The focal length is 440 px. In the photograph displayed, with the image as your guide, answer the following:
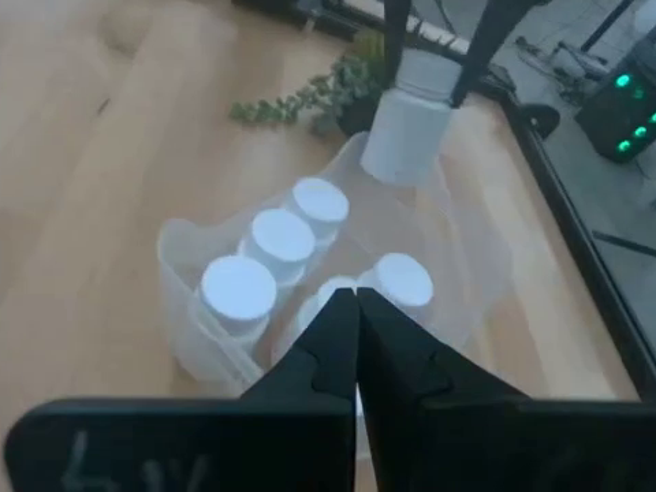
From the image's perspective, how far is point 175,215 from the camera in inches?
12.17

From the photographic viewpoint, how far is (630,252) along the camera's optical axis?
8.506 feet

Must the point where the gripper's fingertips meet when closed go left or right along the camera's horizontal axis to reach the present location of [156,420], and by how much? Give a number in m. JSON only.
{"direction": "left", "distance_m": 0.019}

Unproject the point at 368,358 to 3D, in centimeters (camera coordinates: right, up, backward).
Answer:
(0.8, -2.1, -8.5)

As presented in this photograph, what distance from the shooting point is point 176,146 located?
350 millimetres

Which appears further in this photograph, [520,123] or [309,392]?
[520,123]

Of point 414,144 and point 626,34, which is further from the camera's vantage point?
point 626,34

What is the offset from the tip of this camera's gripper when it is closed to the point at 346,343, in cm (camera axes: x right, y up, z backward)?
(-0.2, 0.1, 3.2)

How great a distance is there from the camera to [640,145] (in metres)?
3.17

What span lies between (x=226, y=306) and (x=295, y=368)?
0.451 ft

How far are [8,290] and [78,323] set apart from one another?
0.04m

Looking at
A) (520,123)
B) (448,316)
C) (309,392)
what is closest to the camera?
(309,392)

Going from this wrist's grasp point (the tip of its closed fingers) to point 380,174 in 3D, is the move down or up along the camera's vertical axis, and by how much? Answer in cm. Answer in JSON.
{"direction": "up", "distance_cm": 6.3}

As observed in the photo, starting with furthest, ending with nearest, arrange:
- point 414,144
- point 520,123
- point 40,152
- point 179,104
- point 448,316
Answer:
1. point 520,123
2. point 179,104
3. point 448,316
4. point 40,152
5. point 414,144

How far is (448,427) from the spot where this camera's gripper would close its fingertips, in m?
0.06

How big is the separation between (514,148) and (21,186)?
560mm

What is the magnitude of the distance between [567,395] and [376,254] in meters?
0.18

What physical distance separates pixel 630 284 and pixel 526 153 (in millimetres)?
2224

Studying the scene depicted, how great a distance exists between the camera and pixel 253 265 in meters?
0.22

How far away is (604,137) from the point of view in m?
3.27

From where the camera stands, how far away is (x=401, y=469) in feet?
0.23

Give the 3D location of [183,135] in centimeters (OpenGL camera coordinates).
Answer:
(-11.9, 9.1, -36.1)

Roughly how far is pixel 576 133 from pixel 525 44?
1003mm

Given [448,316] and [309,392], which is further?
[448,316]

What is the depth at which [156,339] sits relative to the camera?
24.9 centimetres

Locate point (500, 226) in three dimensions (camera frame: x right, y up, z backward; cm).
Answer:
(17.8, 2.0, -46.8)

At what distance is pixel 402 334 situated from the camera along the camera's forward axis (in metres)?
0.08
